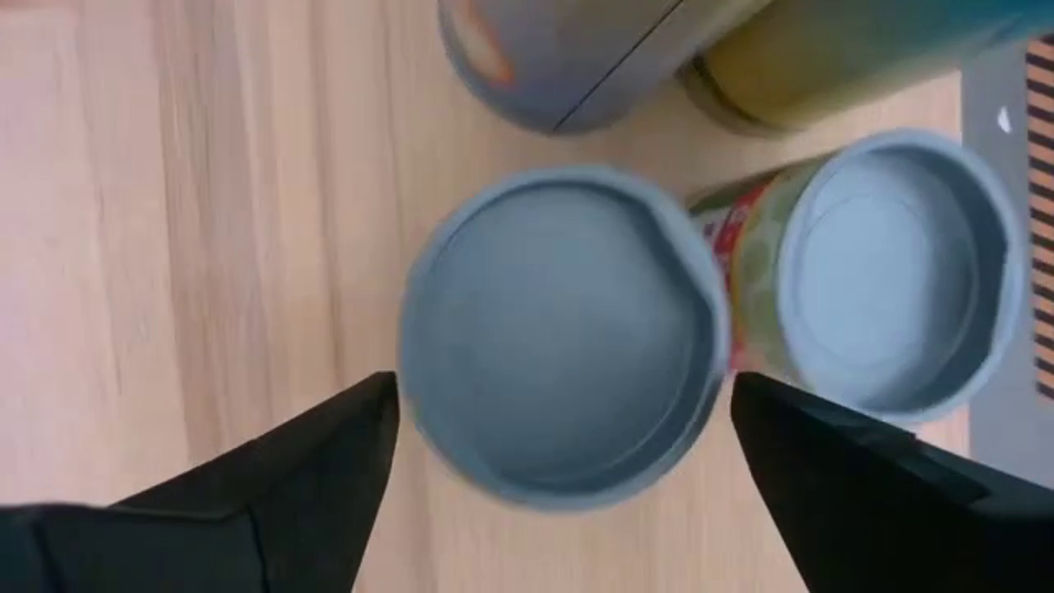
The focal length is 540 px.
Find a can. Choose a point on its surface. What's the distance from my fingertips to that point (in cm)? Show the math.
Where the fingertips would meet: at (574, 389), depth ≈ 10.9 cm
Can: at (868, 244), depth ≈ 11.7 cm
Forward = object depth - fingertip depth = 11.7 - 10.9 = 0.8 cm
Right of the fingertips ≈ 6.6 cm
Down from the fingertips ≈ -3.0 cm
Straight-line distance = √(forward² + right² + down²) = √(0.8² + 6.6² + (-3.0)²) = 7.3 cm
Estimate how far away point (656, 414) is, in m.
0.111
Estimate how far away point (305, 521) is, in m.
0.069
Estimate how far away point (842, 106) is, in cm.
13.5
